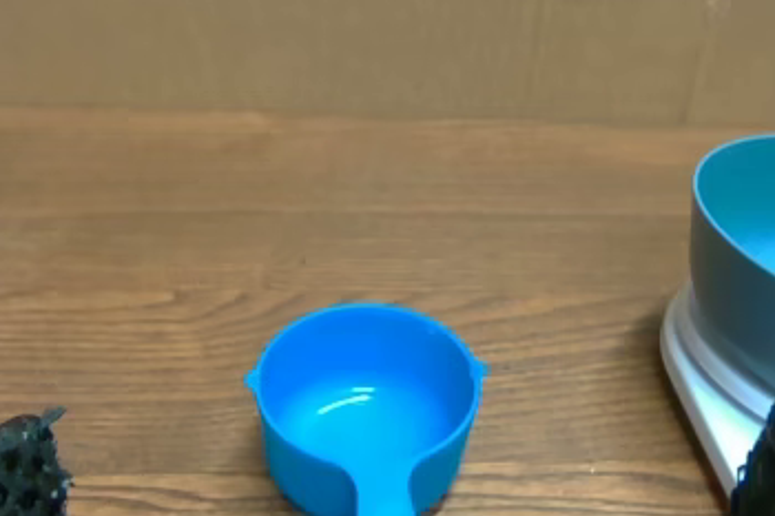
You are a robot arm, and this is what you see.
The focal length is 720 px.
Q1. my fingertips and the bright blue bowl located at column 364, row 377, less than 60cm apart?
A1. Yes

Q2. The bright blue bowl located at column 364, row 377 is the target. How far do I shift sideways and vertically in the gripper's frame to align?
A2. Left 2.2cm, down 14.0cm

